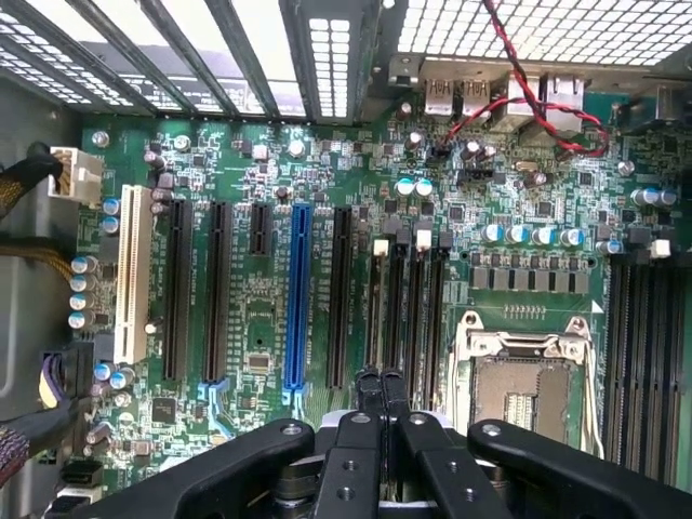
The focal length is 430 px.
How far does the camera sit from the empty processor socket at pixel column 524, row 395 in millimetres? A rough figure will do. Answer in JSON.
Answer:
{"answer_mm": 217}
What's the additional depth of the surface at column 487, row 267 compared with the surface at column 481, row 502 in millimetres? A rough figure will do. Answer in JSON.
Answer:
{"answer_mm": 144}
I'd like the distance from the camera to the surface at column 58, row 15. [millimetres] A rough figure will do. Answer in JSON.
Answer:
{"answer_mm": 130}
